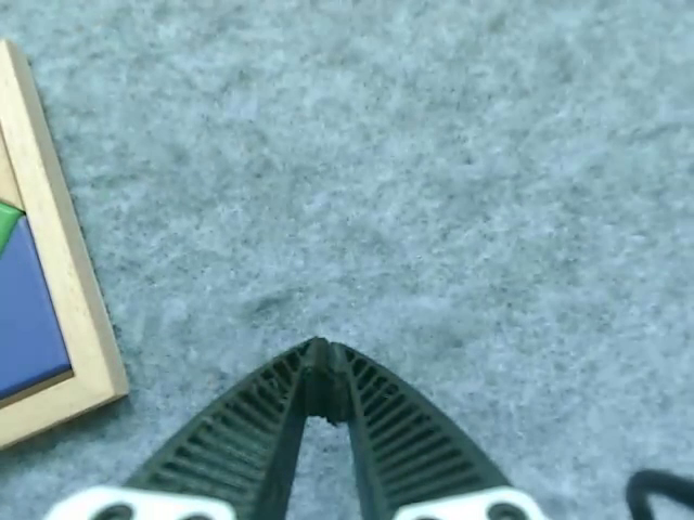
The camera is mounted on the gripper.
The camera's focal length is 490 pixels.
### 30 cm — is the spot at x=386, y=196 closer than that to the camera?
yep

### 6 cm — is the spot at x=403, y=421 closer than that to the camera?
nope

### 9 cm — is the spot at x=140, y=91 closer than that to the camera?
nope

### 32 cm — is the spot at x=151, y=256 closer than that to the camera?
yep

